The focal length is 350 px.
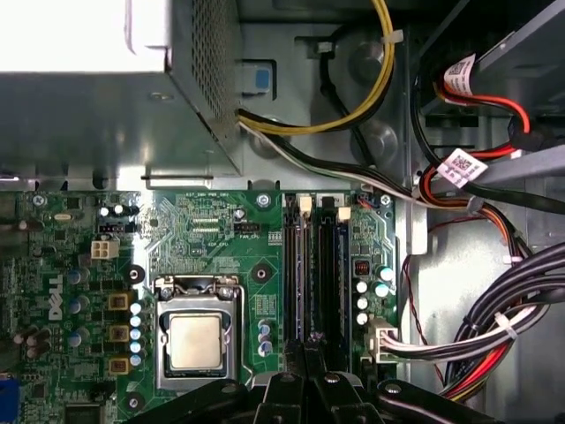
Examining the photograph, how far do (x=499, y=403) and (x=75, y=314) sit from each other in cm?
27.3

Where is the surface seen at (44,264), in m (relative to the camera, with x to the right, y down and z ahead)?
(-0.140, 0.028, 0.205)

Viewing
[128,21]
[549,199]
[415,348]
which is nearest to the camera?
[128,21]

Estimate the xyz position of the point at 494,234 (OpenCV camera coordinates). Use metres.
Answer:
(0.140, 0.012, 0.228)

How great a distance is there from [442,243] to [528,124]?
10.6 cm

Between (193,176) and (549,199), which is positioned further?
(193,176)

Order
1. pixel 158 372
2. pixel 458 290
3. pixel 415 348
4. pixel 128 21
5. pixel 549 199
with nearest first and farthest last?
pixel 128 21 < pixel 549 199 < pixel 415 348 < pixel 158 372 < pixel 458 290

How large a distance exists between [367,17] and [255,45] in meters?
0.072

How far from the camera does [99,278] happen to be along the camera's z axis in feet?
0.674

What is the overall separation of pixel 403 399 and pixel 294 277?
0.111 m

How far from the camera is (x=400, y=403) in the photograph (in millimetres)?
95

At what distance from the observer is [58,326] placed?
20.5cm

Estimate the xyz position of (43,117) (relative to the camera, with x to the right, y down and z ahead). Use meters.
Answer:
(-0.065, -0.027, 0.095)

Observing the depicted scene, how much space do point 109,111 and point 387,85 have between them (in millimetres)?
118

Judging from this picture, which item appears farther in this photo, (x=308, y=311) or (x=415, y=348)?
(x=308, y=311)

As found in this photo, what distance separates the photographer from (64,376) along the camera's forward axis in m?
0.203

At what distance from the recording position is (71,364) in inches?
8.02

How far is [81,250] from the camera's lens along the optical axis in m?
0.206

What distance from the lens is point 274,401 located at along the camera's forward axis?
8.9cm

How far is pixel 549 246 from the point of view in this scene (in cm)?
16.1

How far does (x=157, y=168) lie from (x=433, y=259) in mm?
177

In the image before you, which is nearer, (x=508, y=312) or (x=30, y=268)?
(x=508, y=312)

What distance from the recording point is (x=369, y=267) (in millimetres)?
203
